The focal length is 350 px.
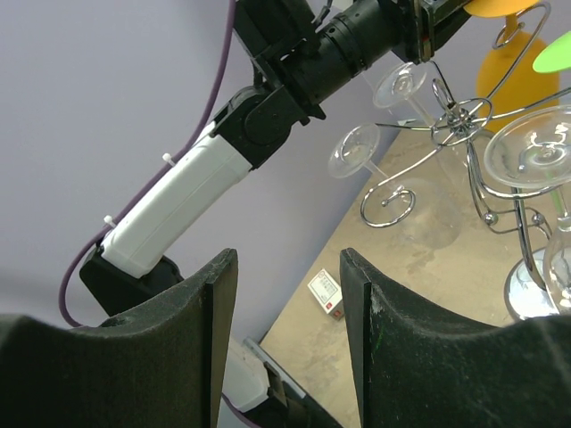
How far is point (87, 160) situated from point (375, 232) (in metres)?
0.618

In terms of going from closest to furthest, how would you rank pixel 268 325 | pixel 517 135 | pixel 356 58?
1. pixel 517 135
2. pixel 356 58
3. pixel 268 325

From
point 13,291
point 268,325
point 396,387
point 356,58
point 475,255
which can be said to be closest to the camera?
point 396,387

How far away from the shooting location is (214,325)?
103mm

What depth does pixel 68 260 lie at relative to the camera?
0.677 metres

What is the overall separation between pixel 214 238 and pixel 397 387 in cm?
75.8

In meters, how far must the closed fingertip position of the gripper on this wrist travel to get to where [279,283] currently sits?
0.759

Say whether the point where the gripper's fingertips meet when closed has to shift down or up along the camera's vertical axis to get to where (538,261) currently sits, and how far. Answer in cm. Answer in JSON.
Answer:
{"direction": "down", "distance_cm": 4.5}

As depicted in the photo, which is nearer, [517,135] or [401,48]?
[517,135]

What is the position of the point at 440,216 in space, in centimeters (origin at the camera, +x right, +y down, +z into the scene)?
(28.5, -0.5, 66.9)

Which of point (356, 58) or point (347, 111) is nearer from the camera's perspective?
point (356, 58)

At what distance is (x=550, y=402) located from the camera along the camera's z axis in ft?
0.111

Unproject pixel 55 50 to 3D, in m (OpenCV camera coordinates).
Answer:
(-0.431, -0.308, 0.632)

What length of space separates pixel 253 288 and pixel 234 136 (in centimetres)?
58.2

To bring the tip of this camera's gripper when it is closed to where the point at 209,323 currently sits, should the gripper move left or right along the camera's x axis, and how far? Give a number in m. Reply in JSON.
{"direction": "left", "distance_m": 0.022}

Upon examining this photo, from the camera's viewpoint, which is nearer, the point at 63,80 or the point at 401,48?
the point at 401,48

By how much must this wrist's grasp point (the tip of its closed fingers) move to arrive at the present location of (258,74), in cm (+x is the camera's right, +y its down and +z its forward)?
(-3.1, -15.4, 18.5)

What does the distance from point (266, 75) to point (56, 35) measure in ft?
1.798

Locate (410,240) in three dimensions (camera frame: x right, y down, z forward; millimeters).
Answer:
(242, 44, 709)

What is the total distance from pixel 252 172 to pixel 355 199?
31.4cm

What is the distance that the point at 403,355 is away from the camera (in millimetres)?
66

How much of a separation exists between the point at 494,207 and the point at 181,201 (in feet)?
1.781

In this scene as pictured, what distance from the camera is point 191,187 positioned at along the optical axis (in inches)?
13.88

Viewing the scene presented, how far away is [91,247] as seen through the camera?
402mm

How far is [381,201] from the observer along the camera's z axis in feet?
2.777

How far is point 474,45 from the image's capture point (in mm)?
701

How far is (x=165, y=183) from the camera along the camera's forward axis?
35.1cm
